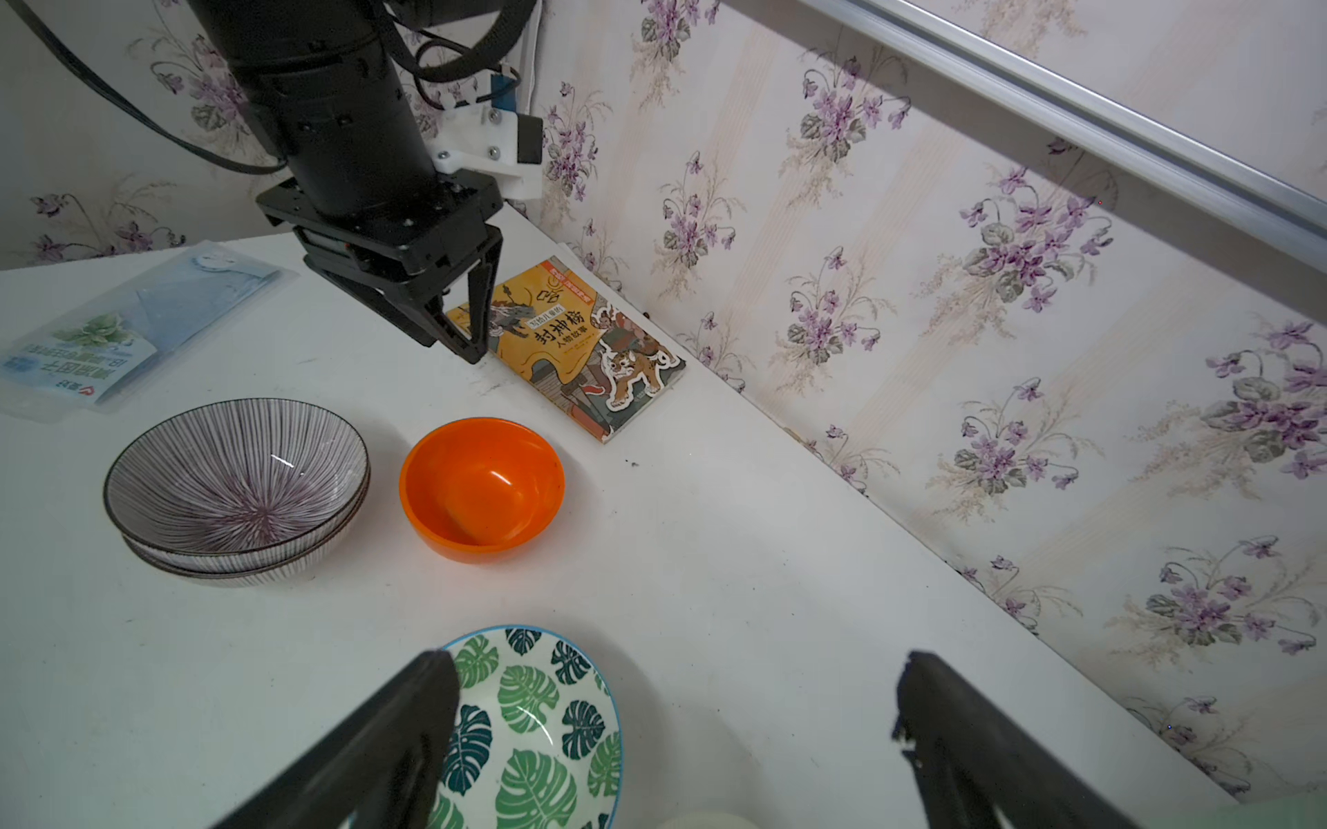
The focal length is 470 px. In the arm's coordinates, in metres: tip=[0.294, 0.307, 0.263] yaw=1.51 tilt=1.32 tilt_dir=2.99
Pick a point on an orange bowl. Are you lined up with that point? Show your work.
Orange bowl: at (481, 473)
Where the gripper would land if it went straight down: below the image
Offset right in the image: about -0.086 m
Offset up in the image: about 0.217 m
Image right, in the arm's axes = (cos(yaw), sin(yaw)) = (cos(1.51), sin(1.51)) = (0.061, 0.998)
Image up, in the arm's axes = (-sin(yaw), cos(yaw)) = (-0.998, 0.061)
Move = offset right * image right + offset up * image up = -0.086 * (0.061, 0.998) + 0.217 * (-0.998, 0.061) = (-0.222, -0.073) m
Goal = tip + move = (0.294, 0.307) + (-0.222, -0.073) = (0.072, 0.234) m
Distance to move = sqrt((-0.222)^2 + (-0.073)^2) = 0.234 m
Lined up (within 0.02 m)? 0.234 >= 0.02, so no
